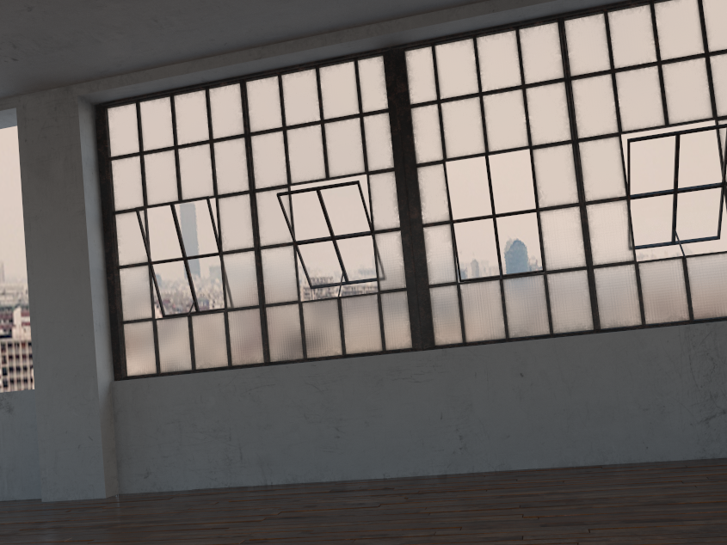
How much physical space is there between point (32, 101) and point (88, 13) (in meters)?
1.50

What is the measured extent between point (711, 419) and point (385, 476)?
2236mm

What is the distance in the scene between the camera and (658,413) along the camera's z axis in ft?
16.6

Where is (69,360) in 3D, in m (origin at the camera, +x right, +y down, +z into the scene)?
(-2.30, 0.69, 5.90)

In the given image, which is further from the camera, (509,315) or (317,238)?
(317,238)

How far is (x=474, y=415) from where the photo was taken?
534 cm

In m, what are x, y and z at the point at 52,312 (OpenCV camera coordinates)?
(-2.46, 0.32, 5.98)

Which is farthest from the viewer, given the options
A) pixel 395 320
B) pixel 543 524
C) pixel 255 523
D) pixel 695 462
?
pixel 395 320

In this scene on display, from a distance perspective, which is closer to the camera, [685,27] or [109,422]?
[685,27]

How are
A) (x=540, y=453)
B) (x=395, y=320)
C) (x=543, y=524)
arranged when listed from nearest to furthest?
1. (x=543, y=524)
2. (x=540, y=453)
3. (x=395, y=320)

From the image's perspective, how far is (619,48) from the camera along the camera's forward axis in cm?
545

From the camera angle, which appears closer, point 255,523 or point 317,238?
point 255,523

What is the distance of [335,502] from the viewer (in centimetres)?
462

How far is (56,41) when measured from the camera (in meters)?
5.37

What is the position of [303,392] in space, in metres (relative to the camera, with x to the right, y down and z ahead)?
(-0.45, 0.89, 5.63)

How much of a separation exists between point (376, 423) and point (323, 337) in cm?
76

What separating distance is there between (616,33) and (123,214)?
3.98m

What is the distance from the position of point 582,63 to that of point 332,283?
2.45 m

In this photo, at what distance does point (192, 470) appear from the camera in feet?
18.9

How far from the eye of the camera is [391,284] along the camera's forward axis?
5.64 meters

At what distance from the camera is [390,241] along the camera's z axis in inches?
224

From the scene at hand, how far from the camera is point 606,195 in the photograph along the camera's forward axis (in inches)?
211

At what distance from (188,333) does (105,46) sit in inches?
86.1
